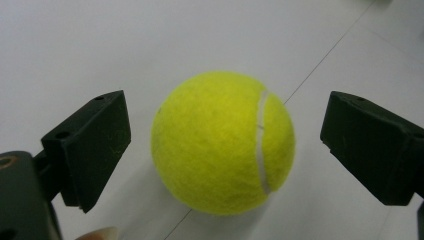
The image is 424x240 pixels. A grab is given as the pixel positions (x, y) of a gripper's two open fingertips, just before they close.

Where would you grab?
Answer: [[139, 110], [299, 192]]

